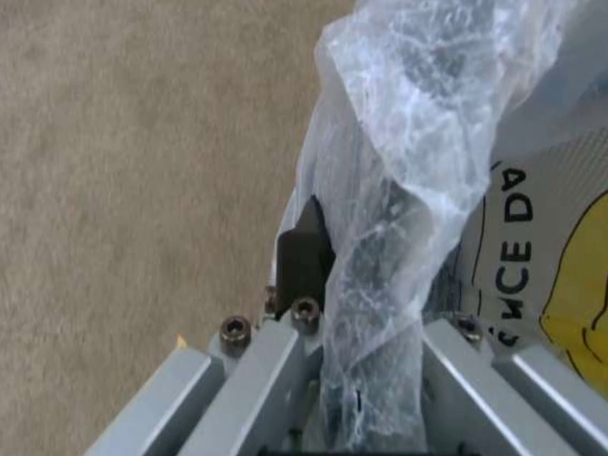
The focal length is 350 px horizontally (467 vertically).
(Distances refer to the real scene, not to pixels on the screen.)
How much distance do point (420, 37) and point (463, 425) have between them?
0.070 metres

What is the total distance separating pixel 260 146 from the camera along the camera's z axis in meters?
0.479

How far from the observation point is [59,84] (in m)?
0.488

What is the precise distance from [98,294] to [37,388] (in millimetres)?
111

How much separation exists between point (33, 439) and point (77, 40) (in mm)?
408

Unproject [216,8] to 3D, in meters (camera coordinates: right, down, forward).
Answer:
(-0.126, -0.237, 0.499)

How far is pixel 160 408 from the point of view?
0.071 metres

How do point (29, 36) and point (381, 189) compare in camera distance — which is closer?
point (381, 189)

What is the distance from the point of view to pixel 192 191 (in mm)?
473

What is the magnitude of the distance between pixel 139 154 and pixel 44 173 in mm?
139

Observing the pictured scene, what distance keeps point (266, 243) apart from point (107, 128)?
261 mm

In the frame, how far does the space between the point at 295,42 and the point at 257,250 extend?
0.745 feet

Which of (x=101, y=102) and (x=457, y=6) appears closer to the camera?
(x=457, y=6)

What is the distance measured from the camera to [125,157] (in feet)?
1.573

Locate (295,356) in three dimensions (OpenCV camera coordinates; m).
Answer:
(-0.002, 0.024, 0.088)

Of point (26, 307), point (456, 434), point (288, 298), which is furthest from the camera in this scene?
point (26, 307)

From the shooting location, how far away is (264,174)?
1.555 ft

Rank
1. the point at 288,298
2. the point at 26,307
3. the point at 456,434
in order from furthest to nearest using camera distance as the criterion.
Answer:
the point at 26,307, the point at 288,298, the point at 456,434

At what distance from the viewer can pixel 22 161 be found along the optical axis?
479 mm

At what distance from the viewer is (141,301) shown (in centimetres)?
45.2

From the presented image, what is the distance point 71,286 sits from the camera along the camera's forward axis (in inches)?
17.92

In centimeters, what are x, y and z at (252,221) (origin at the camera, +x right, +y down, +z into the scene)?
(-6.9, -0.6, 46.6)

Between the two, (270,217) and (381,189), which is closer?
(381,189)
